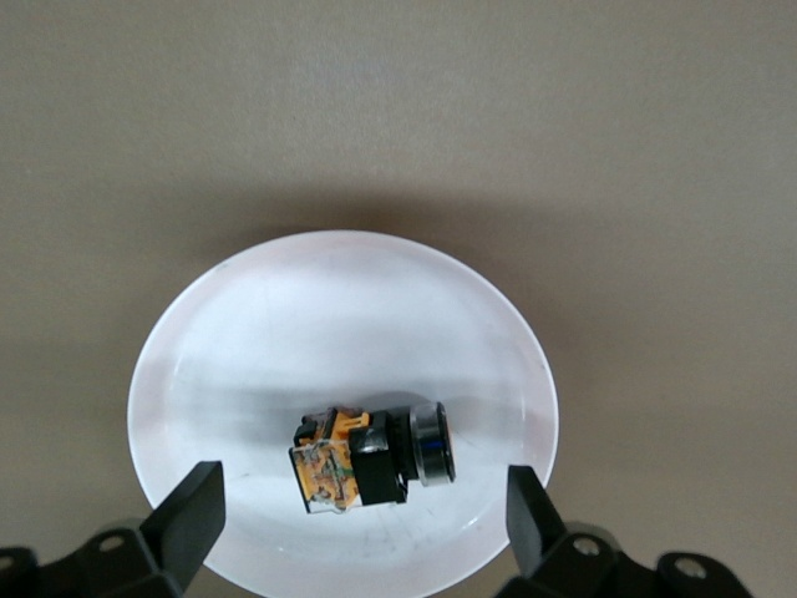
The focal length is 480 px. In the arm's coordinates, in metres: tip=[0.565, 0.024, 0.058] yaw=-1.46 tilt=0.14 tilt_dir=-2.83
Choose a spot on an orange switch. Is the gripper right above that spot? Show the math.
Orange switch: pixel (369, 456)
Spot straight below the gripper: (371, 425)
Error right in the picture ≈ -0.001 m
Error up in the picture ≈ -0.010 m
Picture right, in the arm's axes = (cos(yaw), sin(yaw)) = (cos(-1.46), sin(-1.46)) = (0.111, -0.994)
Picture up, in the arm's axes = (-sin(yaw), cos(yaw)) = (0.994, 0.111)
Move = error right × picture right + error up × picture up = -0.001 × (0.111, -0.994) + (-0.010) × (0.994, 0.111) = (-0.010, 0.000) m
New position = tip + move = (0.565, 0.024) + (-0.010, 0.000) = (0.555, 0.024) m
Length of the move = √((-0.010)² + 0.000²) = 0.010 m
Lined up (within 0.02 m)? 0.010 < 0.02, so yes
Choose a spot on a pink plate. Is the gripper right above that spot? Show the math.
Pink plate: pixel (249, 323)
Spot straight below the gripper: (371, 425)
Error right in the picture ≈ -0.051 m
Error up in the picture ≈ 0.040 m
Picture right, in the arm's axes = (cos(yaw), sin(yaw)) = (cos(-1.46), sin(-1.46)) = (0.111, -0.994)
Picture up, in the arm's axes = (-sin(yaw), cos(yaw)) = (0.994, 0.111)
Move = error right × picture right + error up × picture up = -0.051 × (0.111, -0.994) + 0.040 × (0.994, 0.111) = (0.034, 0.055) m
New position = tip + move = (0.565, 0.024) + (0.034, 0.055) = (0.599, 0.079) m
Length of the move = √(0.034² + 0.055²) = 0.065 m
Lined up (within 0.02 m)? 0.065 ≥ 0.02, so no
